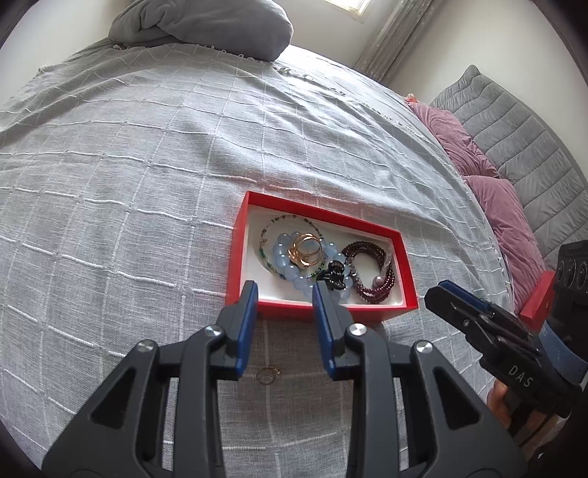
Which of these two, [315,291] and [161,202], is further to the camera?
[161,202]

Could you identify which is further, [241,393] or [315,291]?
[241,393]

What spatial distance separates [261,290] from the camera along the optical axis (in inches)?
6.46

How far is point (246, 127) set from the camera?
0.323 m

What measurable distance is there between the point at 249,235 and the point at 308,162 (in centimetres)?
19.8

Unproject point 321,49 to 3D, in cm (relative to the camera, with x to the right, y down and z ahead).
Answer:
(35.4, -174.4, 163.8)

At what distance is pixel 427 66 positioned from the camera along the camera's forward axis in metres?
1.408

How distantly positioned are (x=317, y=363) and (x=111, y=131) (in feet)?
1.249

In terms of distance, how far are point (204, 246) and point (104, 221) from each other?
0.109 m

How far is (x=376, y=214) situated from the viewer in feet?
1.033

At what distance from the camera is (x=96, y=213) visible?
17.1cm

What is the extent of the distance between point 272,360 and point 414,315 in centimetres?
20.0

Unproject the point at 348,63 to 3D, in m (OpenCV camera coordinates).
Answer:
(0.645, -1.705, 1.763)

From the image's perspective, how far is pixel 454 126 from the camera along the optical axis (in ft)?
3.181

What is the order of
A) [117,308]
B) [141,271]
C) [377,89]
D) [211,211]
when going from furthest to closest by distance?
[377,89] → [211,211] → [141,271] → [117,308]

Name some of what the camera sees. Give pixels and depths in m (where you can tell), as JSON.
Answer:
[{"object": "small black charm", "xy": [332, 276], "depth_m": 0.177}, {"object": "pale blue bead bracelet", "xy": [282, 253]}, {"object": "coiled dark red bead bracelet", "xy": [371, 287]}, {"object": "thin gold ring", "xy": [268, 374]}, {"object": "quilted grey headboard", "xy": [533, 147]}, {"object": "thin green beaded strand", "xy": [269, 224]}]

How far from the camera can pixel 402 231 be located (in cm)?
32.8

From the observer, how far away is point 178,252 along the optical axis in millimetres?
191
